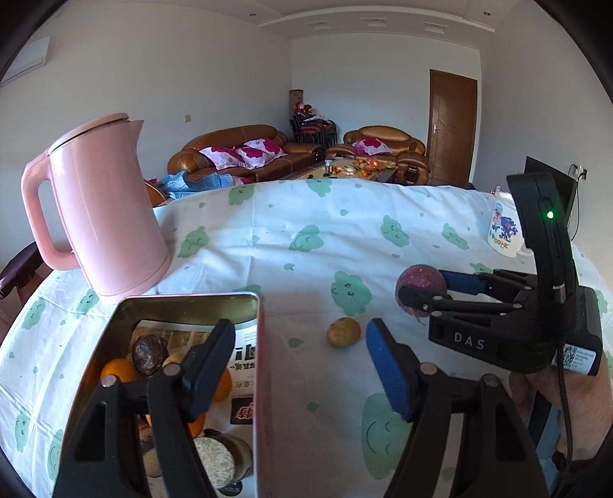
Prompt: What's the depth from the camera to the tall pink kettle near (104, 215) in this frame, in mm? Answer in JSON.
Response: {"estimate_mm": 196}

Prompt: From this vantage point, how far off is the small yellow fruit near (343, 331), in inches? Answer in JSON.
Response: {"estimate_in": 7.4}

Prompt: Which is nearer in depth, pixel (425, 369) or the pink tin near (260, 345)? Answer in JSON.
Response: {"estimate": "pixel (425, 369)"}

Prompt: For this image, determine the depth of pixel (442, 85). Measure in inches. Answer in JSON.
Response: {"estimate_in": 99.5}

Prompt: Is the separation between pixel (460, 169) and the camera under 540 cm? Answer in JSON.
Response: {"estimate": true}

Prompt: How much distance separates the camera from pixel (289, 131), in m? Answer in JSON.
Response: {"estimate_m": 3.935}

